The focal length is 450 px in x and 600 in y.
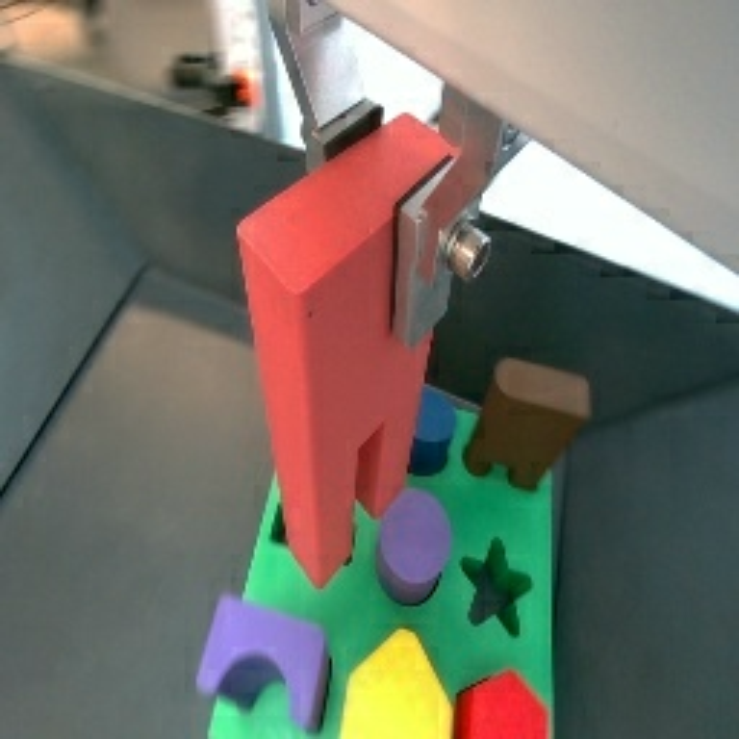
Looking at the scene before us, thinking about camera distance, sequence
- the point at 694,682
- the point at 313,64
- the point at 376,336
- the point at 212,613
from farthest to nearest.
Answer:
the point at 212,613 > the point at 694,682 > the point at 376,336 > the point at 313,64

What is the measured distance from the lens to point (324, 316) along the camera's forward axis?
0.386 feet

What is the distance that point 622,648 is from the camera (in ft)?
1.099

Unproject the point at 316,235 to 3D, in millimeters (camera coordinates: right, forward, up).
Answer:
(-11, 115, 26)

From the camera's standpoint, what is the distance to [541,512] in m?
0.372

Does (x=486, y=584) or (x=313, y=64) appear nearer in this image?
(x=313, y=64)

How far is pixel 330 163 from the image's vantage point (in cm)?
12.9

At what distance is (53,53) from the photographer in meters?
0.666

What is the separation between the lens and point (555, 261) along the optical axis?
36.6cm

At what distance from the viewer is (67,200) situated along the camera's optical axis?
47.8 cm

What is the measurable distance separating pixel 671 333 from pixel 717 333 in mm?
30

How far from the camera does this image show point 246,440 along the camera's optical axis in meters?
0.443

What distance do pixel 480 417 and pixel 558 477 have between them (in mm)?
156

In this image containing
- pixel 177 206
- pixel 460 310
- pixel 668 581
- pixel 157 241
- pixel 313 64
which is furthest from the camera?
pixel 157 241

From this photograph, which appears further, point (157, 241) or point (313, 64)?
point (157, 241)

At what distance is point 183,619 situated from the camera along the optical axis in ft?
1.227

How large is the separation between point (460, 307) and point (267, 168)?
0.202 meters

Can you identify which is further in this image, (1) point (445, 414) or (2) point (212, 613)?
(2) point (212, 613)

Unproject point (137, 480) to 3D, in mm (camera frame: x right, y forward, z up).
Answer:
(-211, 422, -78)

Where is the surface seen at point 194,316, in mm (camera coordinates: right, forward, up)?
(-185, 501, 45)

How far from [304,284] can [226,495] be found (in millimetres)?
347

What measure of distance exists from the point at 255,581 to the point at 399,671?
12.5 centimetres

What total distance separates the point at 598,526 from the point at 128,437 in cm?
44.2
